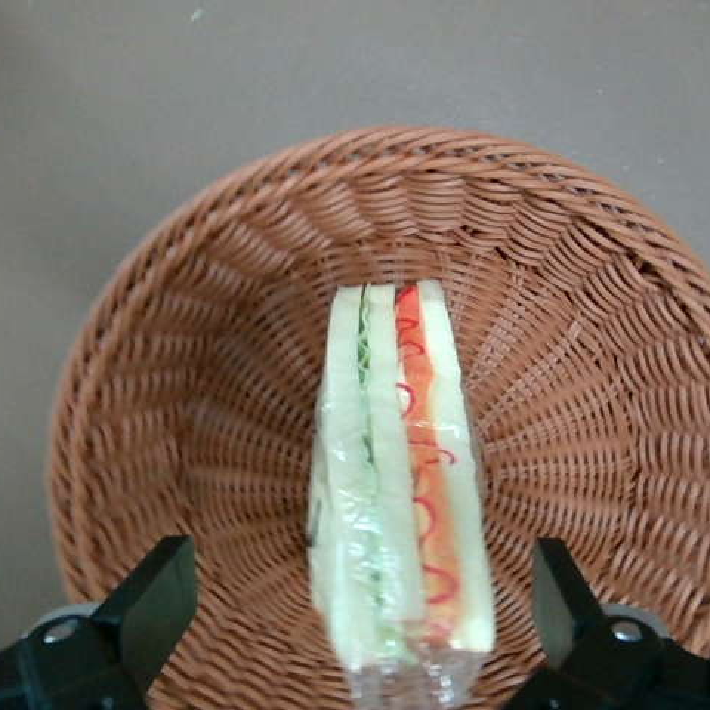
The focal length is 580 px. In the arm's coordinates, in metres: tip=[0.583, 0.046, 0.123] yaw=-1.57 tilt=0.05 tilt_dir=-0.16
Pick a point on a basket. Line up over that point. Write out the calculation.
Basket: at (611, 383)
Spot straight below the gripper: (371, 521)
Error right in the picture: about 0.109 m
Error up in the picture: about 0.028 m
Picture right, in the arm's axes = (cos(yaw), sin(yaw)) = (cos(-1.57), sin(-1.57)) = (0.001, -1.000)
Picture up, in the arm's axes = (-sin(yaw), cos(yaw)) = (1.000, 0.001)
Move = error right * picture right + error up * picture up = 0.109 * (0.001, -1.000) + 0.028 * (1.000, 0.001) = (0.028, -0.109) m
Target = tip + move = (0.583, 0.046) + (0.028, -0.109) = (0.611, -0.063) m
Length of the move = sqrt(0.028^2 + (-0.109)^2) = 0.113 m
Lined up before the move (within 0.02 m)? 0.113 >= 0.02, so no
